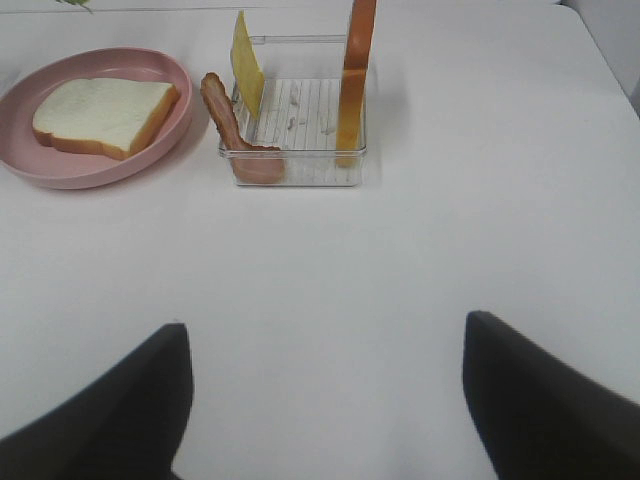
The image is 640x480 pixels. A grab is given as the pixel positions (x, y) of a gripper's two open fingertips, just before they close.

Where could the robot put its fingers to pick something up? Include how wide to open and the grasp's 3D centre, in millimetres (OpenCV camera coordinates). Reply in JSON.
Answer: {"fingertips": [[281, 196], [285, 147]], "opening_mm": 63, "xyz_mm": [-34, -48, 464]}

